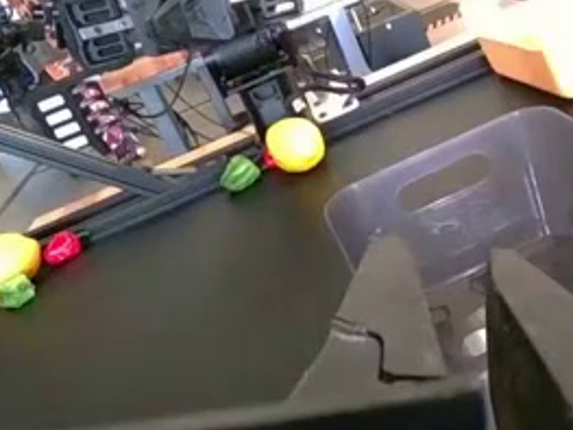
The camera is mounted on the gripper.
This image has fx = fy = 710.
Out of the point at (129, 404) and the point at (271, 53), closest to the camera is the point at (129, 404).
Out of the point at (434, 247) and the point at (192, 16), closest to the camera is the point at (434, 247).
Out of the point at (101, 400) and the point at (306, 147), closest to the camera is the point at (101, 400).
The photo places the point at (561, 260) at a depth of 38.1cm.
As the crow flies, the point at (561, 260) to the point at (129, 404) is 27.0cm.
